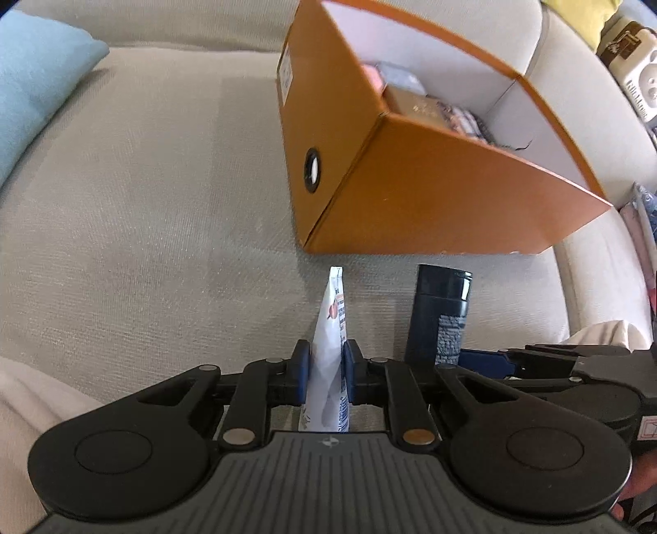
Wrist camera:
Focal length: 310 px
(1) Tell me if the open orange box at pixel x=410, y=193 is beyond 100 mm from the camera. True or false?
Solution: true
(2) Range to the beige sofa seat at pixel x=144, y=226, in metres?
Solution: The z-distance from the camera to the beige sofa seat at pixel x=144, y=226 is 0.18 m.
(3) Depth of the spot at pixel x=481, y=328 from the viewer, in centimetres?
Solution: In this image, the depth of the spot at pixel x=481, y=328 is roughly 24 cm.
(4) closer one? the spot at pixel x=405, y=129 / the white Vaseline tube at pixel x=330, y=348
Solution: In the depth comparison of the spot at pixel x=405, y=129 and the white Vaseline tube at pixel x=330, y=348, the closer one is the spot at pixel x=405, y=129.
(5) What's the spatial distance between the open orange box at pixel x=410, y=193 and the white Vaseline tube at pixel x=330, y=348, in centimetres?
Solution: In the real scene, the open orange box at pixel x=410, y=193 and the white Vaseline tube at pixel x=330, y=348 are separated by 9 cm, point to point.
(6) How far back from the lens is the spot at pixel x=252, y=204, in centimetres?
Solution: Relative to the camera, the spot at pixel x=252, y=204 sits at a depth of 21 cm.
